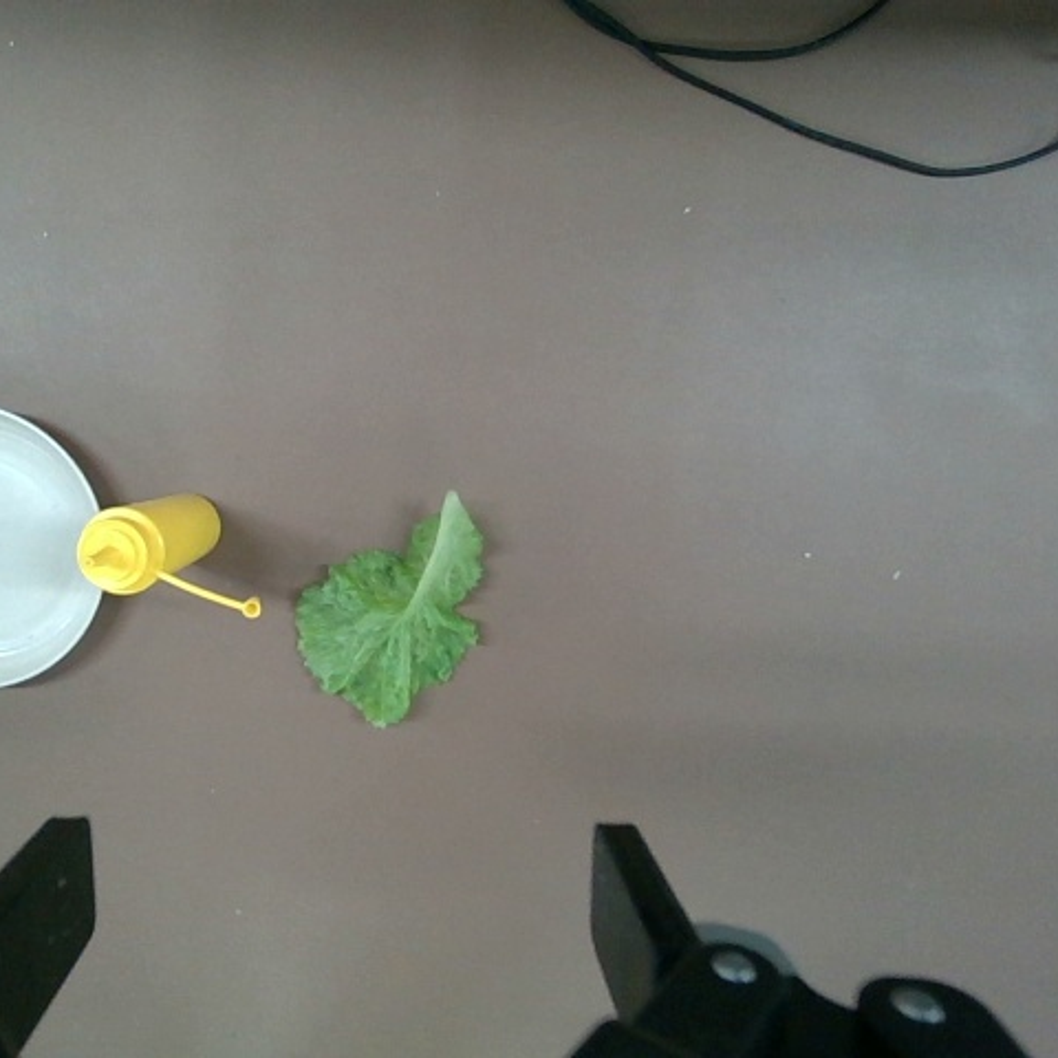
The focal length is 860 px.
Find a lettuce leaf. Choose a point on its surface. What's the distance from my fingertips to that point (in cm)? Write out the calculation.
Where the fingertips would meet: at (350, 843), depth ~ 16.4 cm
Lettuce leaf: at (400, 616), depth ~ 58.7 cm
Ahead = object depth - fingertip depth = 58.7 - 16.4 = 42.3 cm
Right of the fingertips ~ 0.6 cm
Down from the fingertips ~ -0.3 cm
Straight-line distance = sqrt(ahead**2 + right**2 + down**2) = sqrt(42.3**2 + 0.6**2 + (-0.3)**2) = 42.3 cm
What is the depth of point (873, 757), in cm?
61.1
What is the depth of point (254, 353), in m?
0.58
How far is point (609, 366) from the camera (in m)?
0.58
